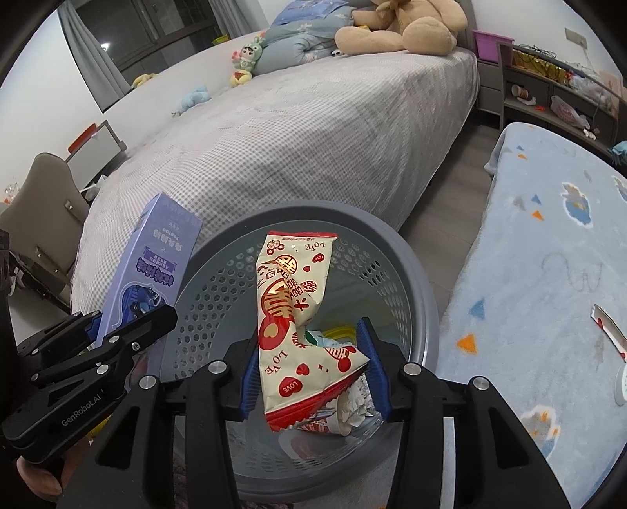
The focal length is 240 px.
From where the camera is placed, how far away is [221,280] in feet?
0.915

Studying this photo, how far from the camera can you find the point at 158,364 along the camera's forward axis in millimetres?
123

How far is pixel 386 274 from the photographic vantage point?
0.632 ft

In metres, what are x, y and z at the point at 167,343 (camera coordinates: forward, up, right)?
(0.212, -0.088, -0.157)

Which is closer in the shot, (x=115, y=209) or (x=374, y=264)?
(x=374, y=264)

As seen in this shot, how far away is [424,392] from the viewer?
0.198ft

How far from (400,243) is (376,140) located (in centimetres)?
34.3

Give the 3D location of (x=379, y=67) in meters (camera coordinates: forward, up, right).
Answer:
(0.454, 0.505, 0.169)

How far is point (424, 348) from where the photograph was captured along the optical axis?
11.8 cm

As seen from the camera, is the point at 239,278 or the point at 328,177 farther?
the point at 328,177

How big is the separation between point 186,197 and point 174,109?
5.011ft

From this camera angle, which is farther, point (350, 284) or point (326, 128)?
point (326, 128)

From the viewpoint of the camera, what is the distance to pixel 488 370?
12.0cm

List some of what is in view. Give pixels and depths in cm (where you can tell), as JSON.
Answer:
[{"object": "snack wrapper", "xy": [292, 325], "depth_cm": 9.0}, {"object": "blue blanket", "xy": [549, 255]}, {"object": "grey bin", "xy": [425, 302], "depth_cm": 13.4}]

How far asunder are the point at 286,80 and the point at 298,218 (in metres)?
0.637

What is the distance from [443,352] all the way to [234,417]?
13.9 centimetres

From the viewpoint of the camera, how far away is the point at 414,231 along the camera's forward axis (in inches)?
28.43

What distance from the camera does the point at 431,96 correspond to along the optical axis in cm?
52.2
